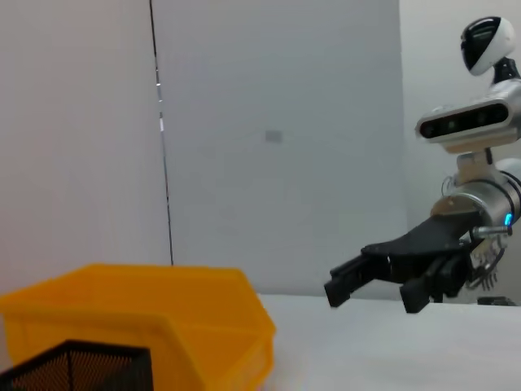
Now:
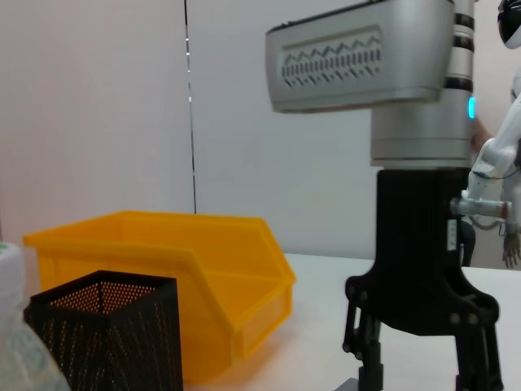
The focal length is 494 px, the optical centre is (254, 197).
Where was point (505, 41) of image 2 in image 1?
[470, 68]
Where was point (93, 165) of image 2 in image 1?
[63, 216]
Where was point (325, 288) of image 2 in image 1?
[307, 333]
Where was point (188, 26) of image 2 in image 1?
[159, 69]
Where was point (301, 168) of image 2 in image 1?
[278, 206]
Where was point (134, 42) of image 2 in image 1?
[105, 88]
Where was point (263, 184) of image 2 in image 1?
[240, 224]
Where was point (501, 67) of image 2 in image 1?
[468, 94]
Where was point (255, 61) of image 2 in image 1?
[227, 102]
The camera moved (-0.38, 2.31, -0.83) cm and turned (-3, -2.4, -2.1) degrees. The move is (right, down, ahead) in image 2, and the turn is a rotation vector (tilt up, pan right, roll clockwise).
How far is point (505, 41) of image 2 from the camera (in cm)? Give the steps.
Match in image 1: (470, 68)
Lens distortion: small
Without the rotation = (470, 68) rotated by (3, 2.4, 2.1) degrees = (504, 46)
Shift in y = 46 − 41 = 5 px, too small to triangulate
Estimated depth ≈ 181.4 cm
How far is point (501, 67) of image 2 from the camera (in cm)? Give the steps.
Match in image 1: (468, 94)
Lens distortion: small
Without the rotation = (468, 94) rotated by (3, 2.4, 2.1) degrees = (500, 73)
Shift in y = 73 − 67 = 6 px, too small to triangulate
Estimated depth ≈ 206.9 cm
